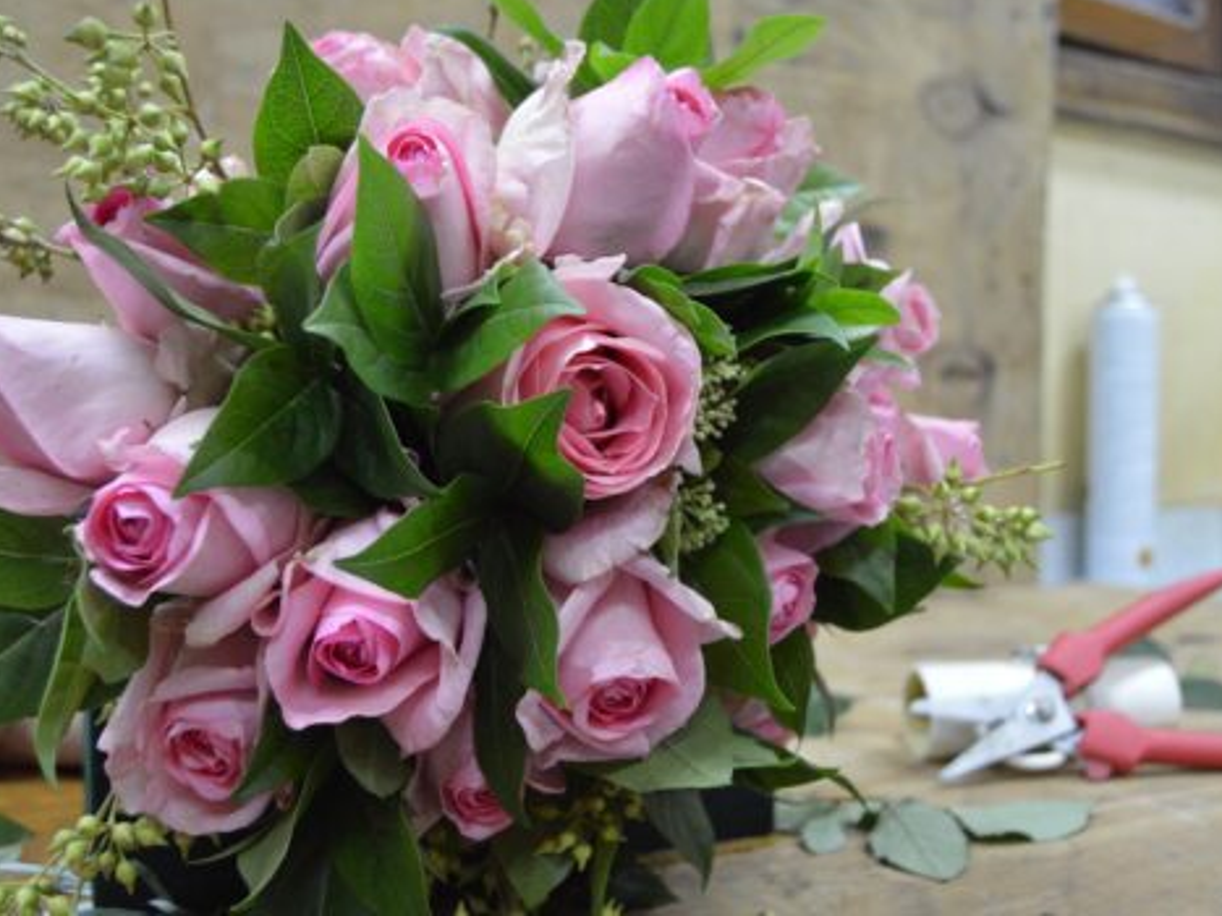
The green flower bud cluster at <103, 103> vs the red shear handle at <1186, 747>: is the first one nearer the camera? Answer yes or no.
Yes.

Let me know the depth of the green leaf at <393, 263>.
The green leaf at <393, 263> sits about 0.485 m away.

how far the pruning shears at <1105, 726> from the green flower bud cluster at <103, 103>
About 0.443 m.

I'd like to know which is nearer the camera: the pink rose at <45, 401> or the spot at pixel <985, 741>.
Closer: the pink rose at <45, 401>

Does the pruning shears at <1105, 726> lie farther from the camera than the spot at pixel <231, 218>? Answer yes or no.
Yes.

